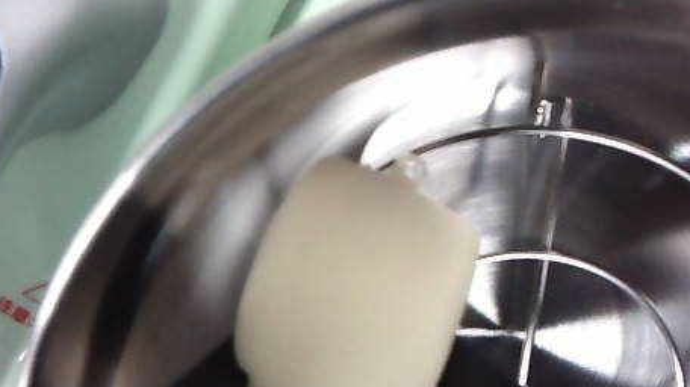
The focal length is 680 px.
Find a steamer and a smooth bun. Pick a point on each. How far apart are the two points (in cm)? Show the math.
Steamer: pixel (298, 46), depth ≈ 8.6 cm
Smooth bun: pixel (350, 334), depth ≈ 9.9 cm
Difference across the image ≈ 4.0 cm
Depth difference = 9.9 - 8.6 = 1.3 cm
Total distance = sqrt(difference across the image^2 + depth difference^2) = sqrt(4.0^2 + 1.3^2) = 4.2 cm
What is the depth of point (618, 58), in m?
0.13
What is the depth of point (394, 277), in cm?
10.2
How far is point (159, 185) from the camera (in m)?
0.09
